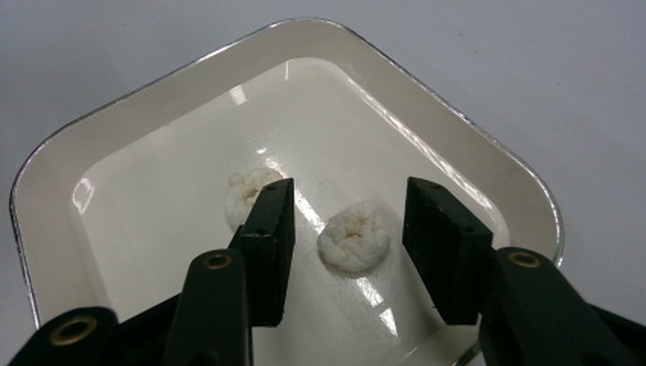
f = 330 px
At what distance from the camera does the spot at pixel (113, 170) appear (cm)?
14.1 cm.
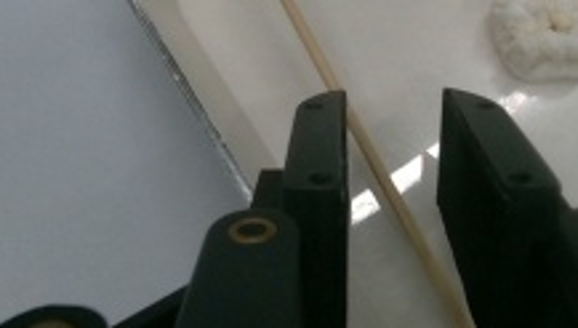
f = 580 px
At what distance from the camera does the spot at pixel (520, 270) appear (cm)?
7.1 cm.
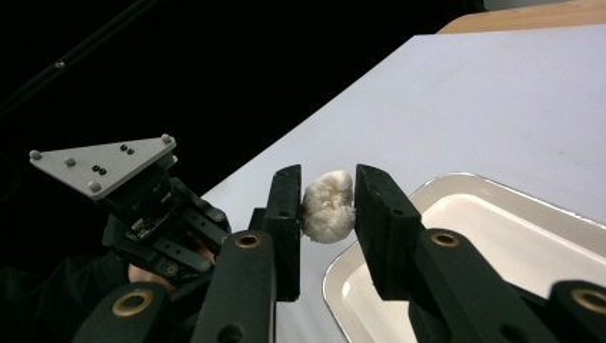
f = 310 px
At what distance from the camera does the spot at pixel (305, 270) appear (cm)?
28.8 cm.
